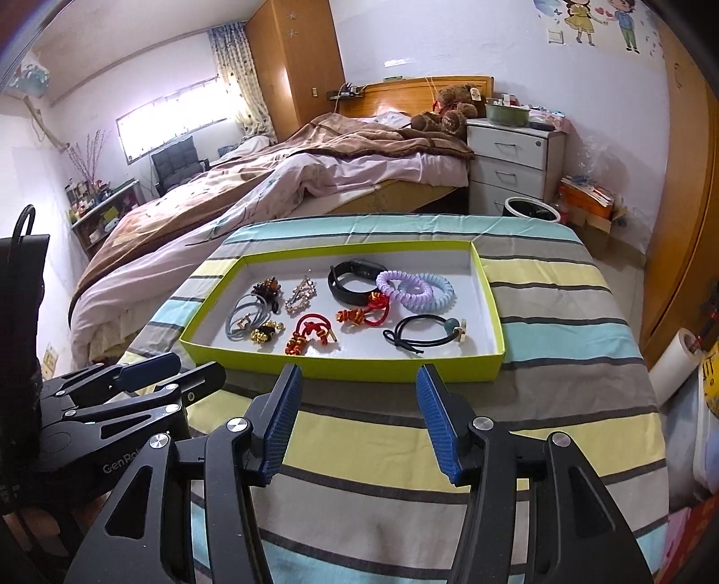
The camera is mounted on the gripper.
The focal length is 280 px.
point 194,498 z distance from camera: 13.9 centimeters
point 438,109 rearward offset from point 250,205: 60.6 centimeters
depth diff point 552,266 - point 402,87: -123.6 centimeters
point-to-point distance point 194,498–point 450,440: 19.3 centimeters
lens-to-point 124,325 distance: 54.9 centimeters
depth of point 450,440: 7.2 centimeters
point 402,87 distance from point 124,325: 207.3 centimeters
